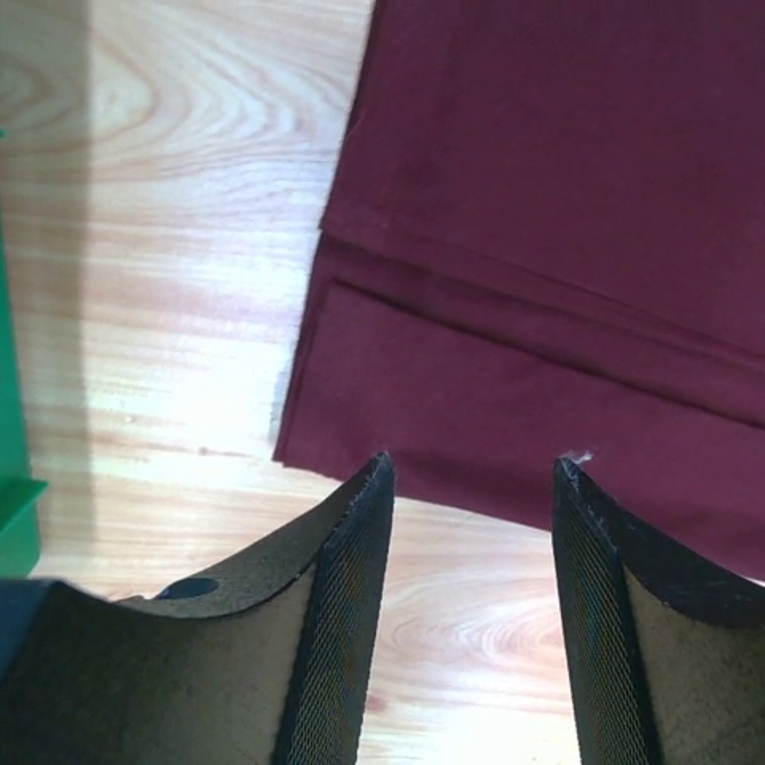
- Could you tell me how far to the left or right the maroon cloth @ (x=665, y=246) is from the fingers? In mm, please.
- right 68 mm
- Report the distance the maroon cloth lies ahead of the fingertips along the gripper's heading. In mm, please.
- 101 mm
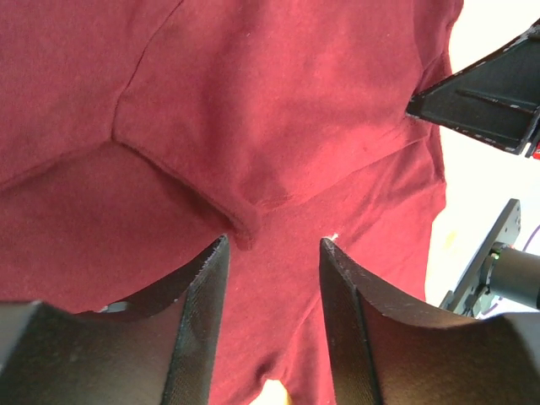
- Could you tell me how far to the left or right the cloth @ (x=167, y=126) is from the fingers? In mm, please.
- left 43 mm
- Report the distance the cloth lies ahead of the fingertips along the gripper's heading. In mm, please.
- 29 mm
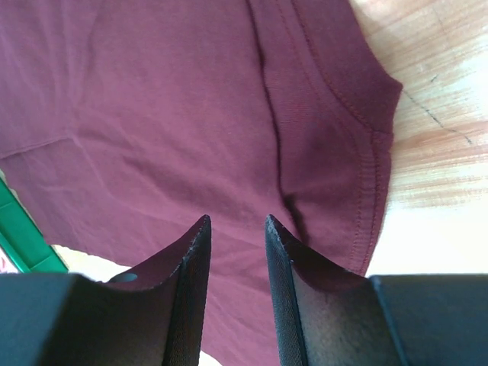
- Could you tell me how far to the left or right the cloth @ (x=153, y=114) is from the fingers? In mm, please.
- left 58 mm
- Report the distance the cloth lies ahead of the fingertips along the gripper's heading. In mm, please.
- 84 mm
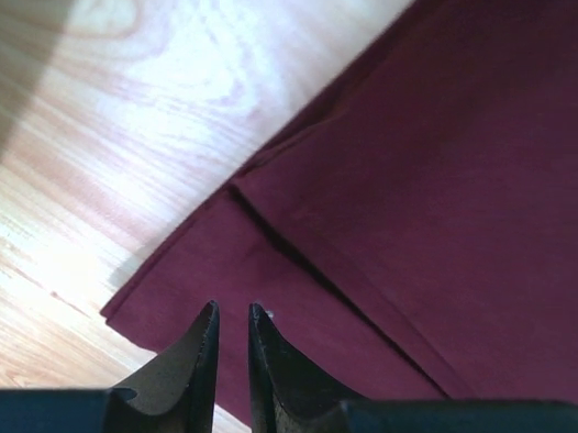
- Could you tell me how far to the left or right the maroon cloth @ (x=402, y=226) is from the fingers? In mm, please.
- right 55 mm
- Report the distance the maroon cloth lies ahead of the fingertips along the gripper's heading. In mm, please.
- 16 mm
